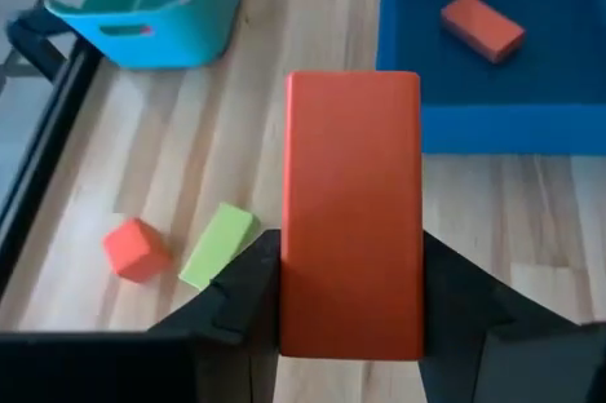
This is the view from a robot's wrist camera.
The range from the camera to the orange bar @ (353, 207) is 9 centimeters.
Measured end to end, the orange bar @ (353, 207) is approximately 6 centimeters.
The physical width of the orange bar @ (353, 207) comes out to 3 centimeters.
